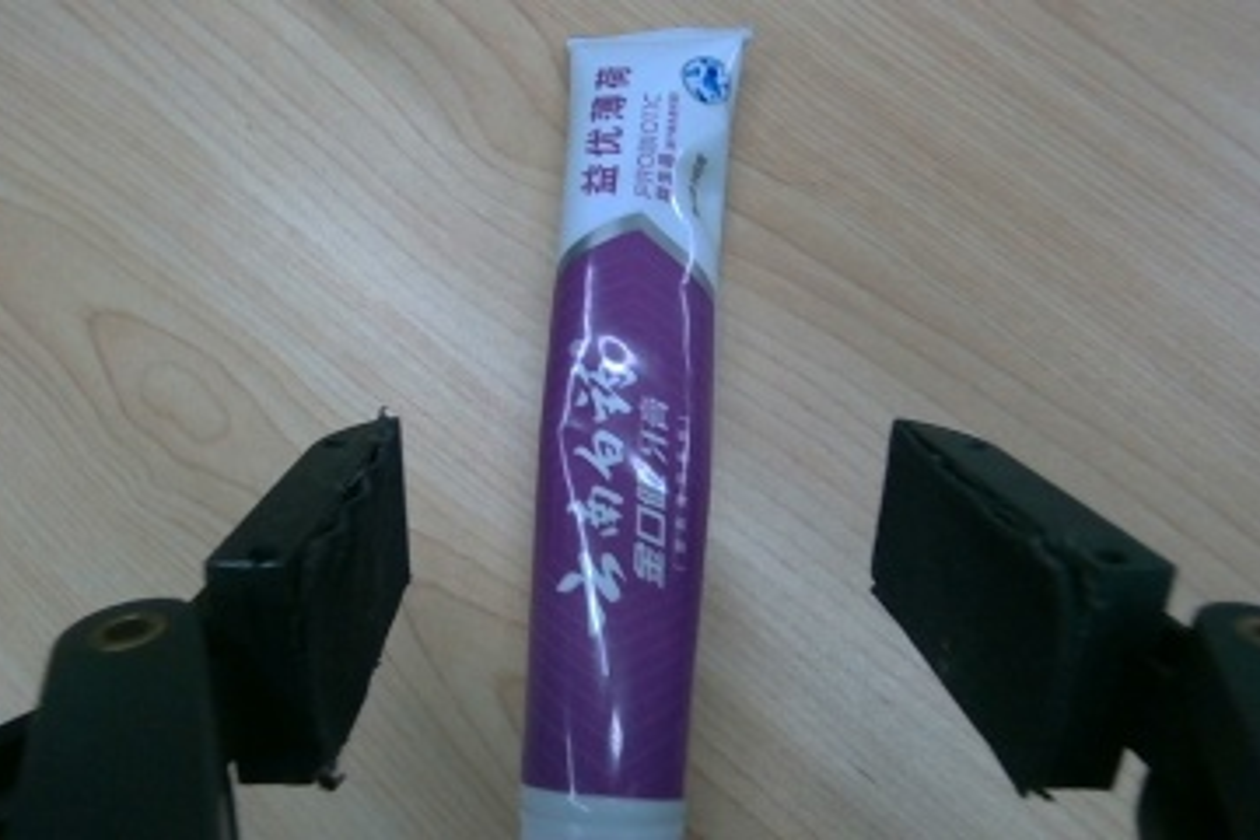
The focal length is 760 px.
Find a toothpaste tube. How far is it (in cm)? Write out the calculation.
Pixel: (624, 460)
Endpoints: (540, 427), (711, 439)
Apparent span = √((711 - 540)² + (439 - 427)²) = 171 px
Real span ≈ 3.4 cm
Depth = focal length × real span / apparent span = 760 × 3.4 / 171 = 15.1 cm
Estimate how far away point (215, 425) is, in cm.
16.9
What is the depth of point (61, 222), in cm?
18.4
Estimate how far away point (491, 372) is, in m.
0.17
